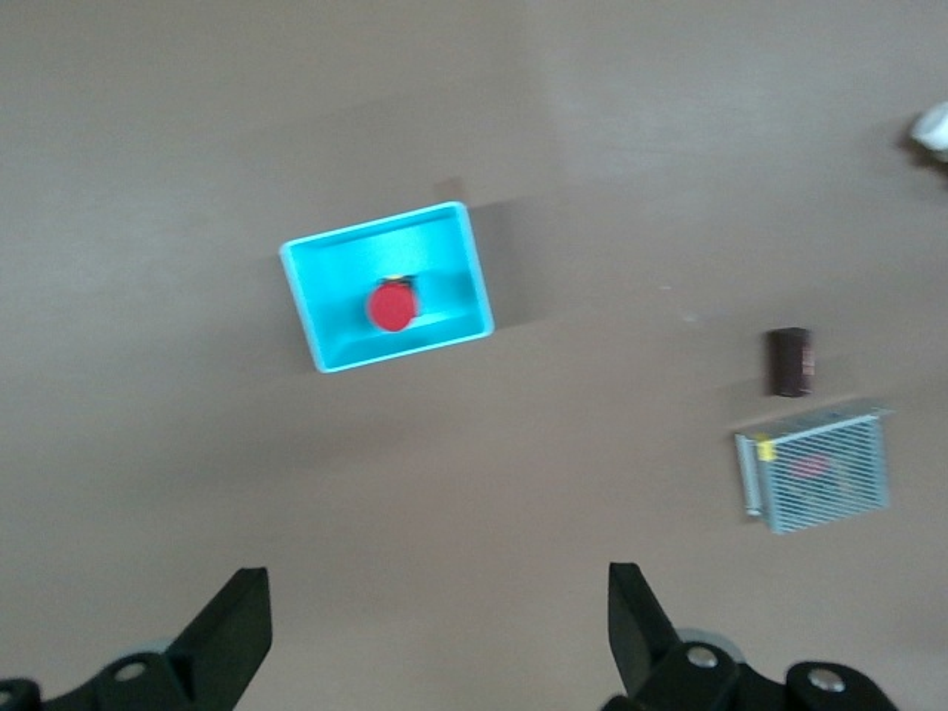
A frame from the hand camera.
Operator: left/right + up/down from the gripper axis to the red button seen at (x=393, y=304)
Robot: 5.6 cm to the left, 8.2 cm up
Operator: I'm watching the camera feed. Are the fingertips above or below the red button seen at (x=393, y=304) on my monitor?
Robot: below
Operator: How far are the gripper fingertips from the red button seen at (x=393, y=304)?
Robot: 30.5 cm
